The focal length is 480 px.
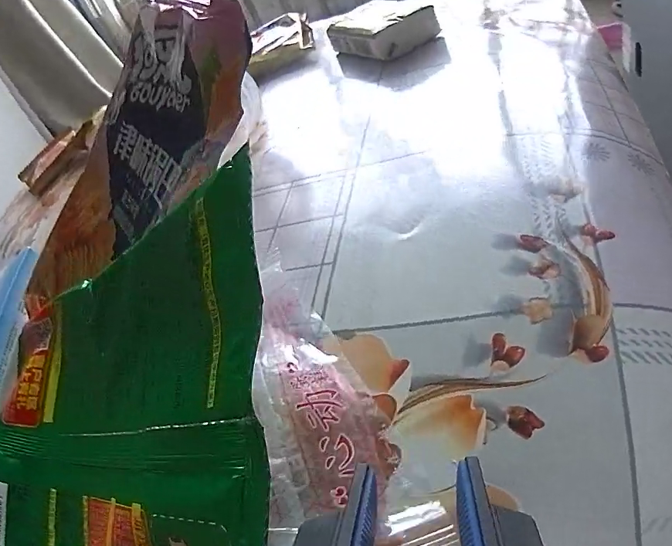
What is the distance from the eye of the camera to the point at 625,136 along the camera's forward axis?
0.617 feet

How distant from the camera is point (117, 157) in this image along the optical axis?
22.4 cm

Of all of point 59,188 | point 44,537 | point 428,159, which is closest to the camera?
point 44,537

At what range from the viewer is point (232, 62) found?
0.16 m

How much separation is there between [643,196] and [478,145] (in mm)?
79

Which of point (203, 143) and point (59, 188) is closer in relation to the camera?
point (203, 143)

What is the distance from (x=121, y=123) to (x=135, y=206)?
5.5cm

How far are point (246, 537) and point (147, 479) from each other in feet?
0.14

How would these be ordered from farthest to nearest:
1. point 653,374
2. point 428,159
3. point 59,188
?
point 59,188
point 428,159
point 653,374

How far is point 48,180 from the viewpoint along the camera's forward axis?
48.4 cm

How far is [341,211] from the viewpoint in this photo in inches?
8.37

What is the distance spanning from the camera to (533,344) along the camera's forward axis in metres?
0.13

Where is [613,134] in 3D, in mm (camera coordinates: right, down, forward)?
(124, -71, 188)

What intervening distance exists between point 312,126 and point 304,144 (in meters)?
0.02

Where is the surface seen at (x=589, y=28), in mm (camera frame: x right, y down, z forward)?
(171, -190, 280)

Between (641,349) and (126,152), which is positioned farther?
(126,152)

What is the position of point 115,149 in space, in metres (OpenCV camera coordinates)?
(-0.117, -0.069, 0.226)

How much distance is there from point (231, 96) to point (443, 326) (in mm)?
114

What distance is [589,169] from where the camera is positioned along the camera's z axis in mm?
175

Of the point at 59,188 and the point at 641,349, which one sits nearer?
the point at 641,349

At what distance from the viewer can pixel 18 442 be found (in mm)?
165

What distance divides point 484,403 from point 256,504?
0.07m

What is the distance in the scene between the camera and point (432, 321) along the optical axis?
0.15 metres
